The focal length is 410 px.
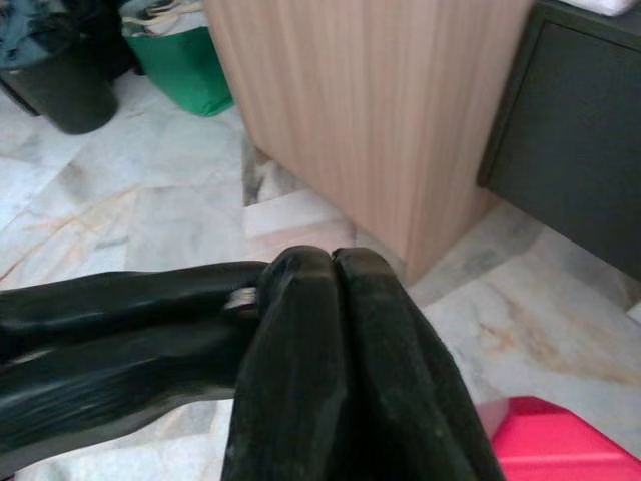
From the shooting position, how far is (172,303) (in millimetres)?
85

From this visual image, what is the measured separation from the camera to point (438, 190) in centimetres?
68.3

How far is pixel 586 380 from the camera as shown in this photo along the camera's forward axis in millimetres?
776

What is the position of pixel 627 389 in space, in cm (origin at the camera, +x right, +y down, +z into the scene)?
(58.4, 28.9, 76.1)

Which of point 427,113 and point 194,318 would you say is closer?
point 194,318

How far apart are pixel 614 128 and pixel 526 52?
0.15 metres

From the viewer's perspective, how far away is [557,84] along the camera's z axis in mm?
529

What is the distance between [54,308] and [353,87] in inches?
22.69

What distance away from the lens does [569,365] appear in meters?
0.79

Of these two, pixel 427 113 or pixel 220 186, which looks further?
pixel 220 186

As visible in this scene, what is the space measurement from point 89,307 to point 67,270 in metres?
1.17

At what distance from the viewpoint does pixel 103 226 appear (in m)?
1.14

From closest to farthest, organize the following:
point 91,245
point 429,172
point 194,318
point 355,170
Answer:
point 194,318 → point 429,172 → point 355,170 → point 91,245

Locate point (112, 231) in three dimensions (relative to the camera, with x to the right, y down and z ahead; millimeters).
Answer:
(-568, -10, 1121)

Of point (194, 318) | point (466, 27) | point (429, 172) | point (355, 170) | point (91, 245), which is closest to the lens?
point (194, 318)

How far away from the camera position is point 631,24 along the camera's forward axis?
1.467 feet

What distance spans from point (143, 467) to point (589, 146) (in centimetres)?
93.1

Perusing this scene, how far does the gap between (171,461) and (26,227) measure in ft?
2.72

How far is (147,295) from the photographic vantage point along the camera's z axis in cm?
8.5

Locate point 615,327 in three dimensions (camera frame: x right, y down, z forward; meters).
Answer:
(0.604, 0.185, 0.818)

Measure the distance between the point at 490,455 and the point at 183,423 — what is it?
0.87 meters

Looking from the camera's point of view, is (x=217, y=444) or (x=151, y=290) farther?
(x=217, y=444)

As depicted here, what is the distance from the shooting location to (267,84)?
81.3 centimetres
